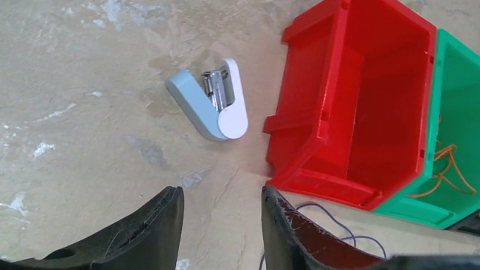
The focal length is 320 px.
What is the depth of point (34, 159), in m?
0.211
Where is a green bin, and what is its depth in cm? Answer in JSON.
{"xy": [466, 100], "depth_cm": 36.5}
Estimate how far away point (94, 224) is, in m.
0.225
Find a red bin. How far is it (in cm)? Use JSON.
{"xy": [345, 126], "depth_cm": 34.1}
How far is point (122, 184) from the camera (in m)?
0.235
